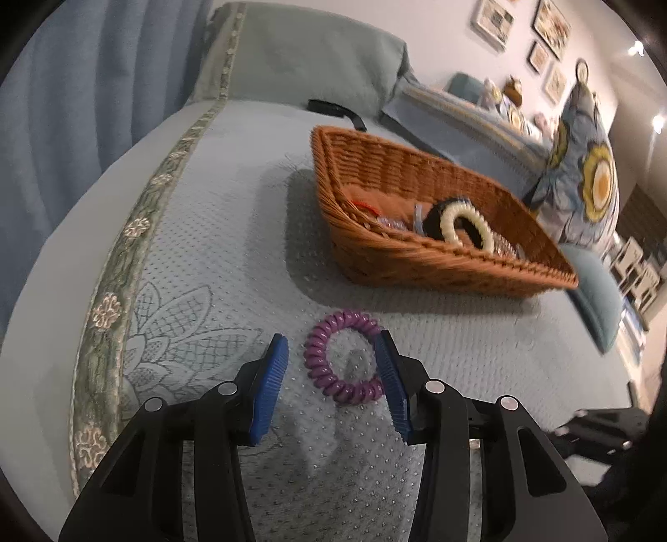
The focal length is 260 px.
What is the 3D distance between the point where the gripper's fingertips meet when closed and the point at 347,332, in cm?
2.0

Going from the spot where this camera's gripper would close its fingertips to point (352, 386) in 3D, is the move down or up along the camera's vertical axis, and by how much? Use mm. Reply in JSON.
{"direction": "down", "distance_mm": 21}

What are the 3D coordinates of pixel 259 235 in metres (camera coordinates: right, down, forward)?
(-0.057, -0.031, 0.190)

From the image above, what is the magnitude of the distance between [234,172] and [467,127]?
2.137 feet

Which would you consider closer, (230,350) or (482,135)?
(230,350)

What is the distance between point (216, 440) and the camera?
5.3 centimetres

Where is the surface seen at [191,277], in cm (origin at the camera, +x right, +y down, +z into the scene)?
(-9.2, 0.1, 14.8)

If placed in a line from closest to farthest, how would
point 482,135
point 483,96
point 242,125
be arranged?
point 242,125 < point 482,135 < point 483,96

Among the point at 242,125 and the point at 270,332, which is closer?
the point at 270,332

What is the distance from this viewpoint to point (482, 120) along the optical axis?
52.5 cm

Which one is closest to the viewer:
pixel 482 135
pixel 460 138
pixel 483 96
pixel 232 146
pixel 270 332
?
pixel 270 332

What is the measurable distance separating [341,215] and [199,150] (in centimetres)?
29.4

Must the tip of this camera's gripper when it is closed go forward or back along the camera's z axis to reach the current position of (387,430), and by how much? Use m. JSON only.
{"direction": "back", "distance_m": 0.019}

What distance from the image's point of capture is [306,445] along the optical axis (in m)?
0.099

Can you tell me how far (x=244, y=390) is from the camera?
0.078 m

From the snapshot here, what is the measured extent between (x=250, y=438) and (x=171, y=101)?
36.19 inches

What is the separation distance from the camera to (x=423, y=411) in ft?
0.230

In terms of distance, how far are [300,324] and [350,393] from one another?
49mm

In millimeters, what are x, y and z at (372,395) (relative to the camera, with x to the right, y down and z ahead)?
(20, 61, 120)

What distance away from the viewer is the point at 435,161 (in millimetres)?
270

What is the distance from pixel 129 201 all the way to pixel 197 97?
76.4 cm

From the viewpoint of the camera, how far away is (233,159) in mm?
279

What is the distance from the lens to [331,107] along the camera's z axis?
29.26 inches

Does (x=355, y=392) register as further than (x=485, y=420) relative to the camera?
Yes

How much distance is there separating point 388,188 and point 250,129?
29.8 centimetres

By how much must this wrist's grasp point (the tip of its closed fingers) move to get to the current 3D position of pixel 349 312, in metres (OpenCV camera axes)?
(0.010, -0.013, 0.019)

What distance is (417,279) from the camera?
6.70 inches
